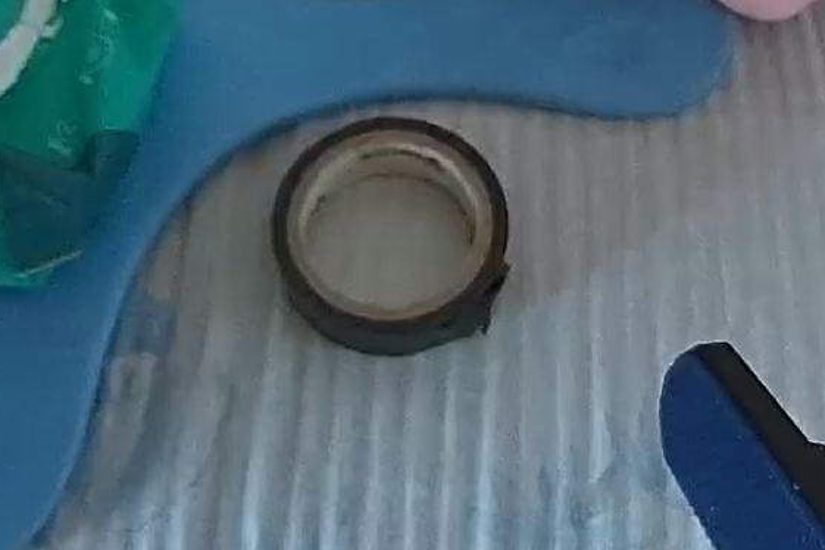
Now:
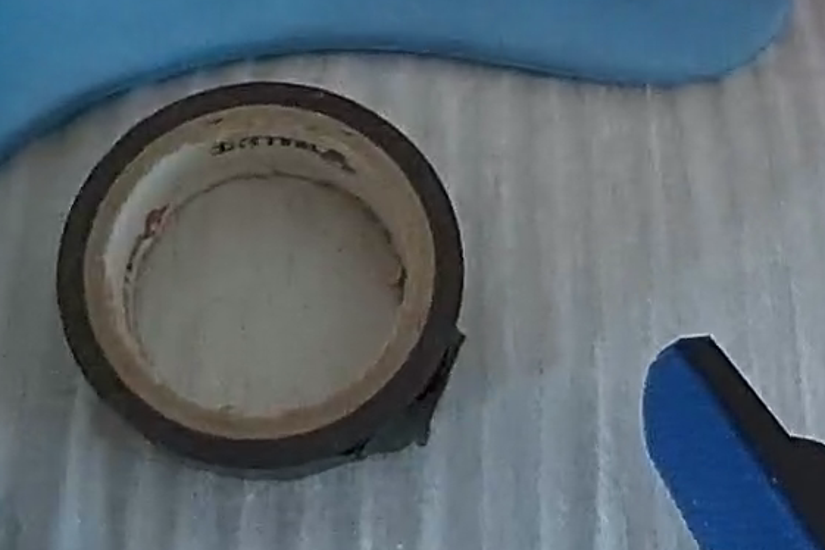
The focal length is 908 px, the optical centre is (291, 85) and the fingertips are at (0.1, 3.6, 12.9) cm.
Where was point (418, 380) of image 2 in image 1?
[482, 286]
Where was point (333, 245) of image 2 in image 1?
[430, 213]
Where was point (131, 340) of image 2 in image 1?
[314, 267]
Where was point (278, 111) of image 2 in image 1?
[398, 134]
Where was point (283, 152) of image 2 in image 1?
[401, 159]
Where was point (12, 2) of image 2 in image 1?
[220, 68]
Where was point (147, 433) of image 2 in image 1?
[318, 327]
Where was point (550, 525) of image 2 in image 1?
[563, 385]
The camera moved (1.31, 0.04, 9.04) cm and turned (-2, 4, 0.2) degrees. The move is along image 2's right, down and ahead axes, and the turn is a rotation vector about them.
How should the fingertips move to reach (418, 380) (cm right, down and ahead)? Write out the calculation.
In image 1: (482, 286)
Lens distortion: small
With the camera's turn undone = (482, 286) rotated by (2, -4, -0.2) degrees = (416, 250)
Parallax in y = 250 − 380 = -130 px
Pixels from centre = 250 − 85 = 165 px
Depth = (focal length × move down − pixels from centre × move ahead) / parallax = (908 × 0.04 − 165 × 9.04) / (-130) = (36.32 − 1491.6) / (-130) = -1455.28 / (-130) = 11.2 cm
Right of the camera ≈ 1.6 cm
Down from the camera ≈ 3.8 cm
Offset = (right, down, depth) − fingertips = (1.6, 3.8, 11.2) − (0.1, 3.6, 12.9) = (1.5, 0.2, -1.7) cm
Would closing now pinch that exact spot? yes
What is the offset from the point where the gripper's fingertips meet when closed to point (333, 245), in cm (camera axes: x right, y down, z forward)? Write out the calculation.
In image 1: (430, 213)
Lens distortion: small
With the camera's turn undone = (430, 213) rotated by (2, -4, -0.2) degrees = (366, 180)
Parallax in y = 180 − 245 = -65 px
Pixels from centre = 180 − 85 = 95 px
Depth = (focal length × move down − pixels from centre × move ahead) / parallax = (908 × 0.04 − 95 × 9.04) / (-65) = (36.32 − 858.8) / (-65) = -822.48 / (-65) = 12.7 cm
Right of the camera = (x − centre x) × depth / focal length = (333 − 291) × 12.7 / 908 = 0.6 cm
Down from the camera = (y − centre y) × depth / focal length = (245 − 85) × 12.7 / 908 = 2.2 cm
Offset = (right, down, depth) − fingertips = (0.6, 2.2, 12.7) − (0.1, 3.6, 12.9) = (0.5, -1.4, -0.2) cm
Would closing now pinch that exact spot? maybe
